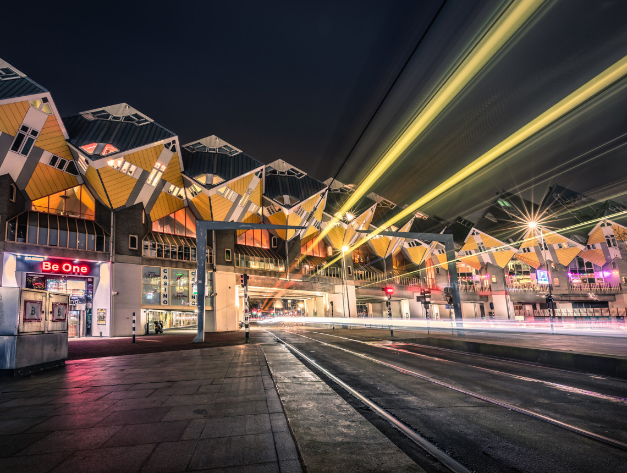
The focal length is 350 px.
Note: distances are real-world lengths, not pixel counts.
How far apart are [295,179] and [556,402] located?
160 feet

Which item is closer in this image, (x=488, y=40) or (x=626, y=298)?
(x=488, y=40)

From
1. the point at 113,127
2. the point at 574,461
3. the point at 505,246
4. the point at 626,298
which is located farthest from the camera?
the point at 505,246

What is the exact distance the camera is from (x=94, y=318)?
106 ft

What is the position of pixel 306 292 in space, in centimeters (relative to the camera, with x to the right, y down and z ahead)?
(-118, 968, 6053)

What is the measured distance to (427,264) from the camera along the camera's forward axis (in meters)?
73.7

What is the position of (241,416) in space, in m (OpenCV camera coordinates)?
(-1.03, 2.59, 5.07)

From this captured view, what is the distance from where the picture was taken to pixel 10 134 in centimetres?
2669

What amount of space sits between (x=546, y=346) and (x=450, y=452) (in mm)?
11790

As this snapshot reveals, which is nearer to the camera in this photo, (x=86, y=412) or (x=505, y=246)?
(x=86, y=412)

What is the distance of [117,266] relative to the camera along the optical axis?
3322cm

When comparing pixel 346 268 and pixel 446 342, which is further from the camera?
pixel 346 268

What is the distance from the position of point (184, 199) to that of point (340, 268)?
29.7 meters

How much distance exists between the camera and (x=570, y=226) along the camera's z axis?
5925 cm

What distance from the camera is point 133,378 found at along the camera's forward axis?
876cm

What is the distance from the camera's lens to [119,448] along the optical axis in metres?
3.89

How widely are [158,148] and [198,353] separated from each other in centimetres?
2536

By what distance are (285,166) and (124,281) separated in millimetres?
28806

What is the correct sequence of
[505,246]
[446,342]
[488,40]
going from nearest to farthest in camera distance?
1. [488,40]
2. [446,342]
3. [505,246]

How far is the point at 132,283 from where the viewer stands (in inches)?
1340

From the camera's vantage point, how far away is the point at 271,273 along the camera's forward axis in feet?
158

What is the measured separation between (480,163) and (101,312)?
33.1m

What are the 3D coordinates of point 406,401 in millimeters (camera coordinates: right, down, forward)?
(1622, 2882, 6168)
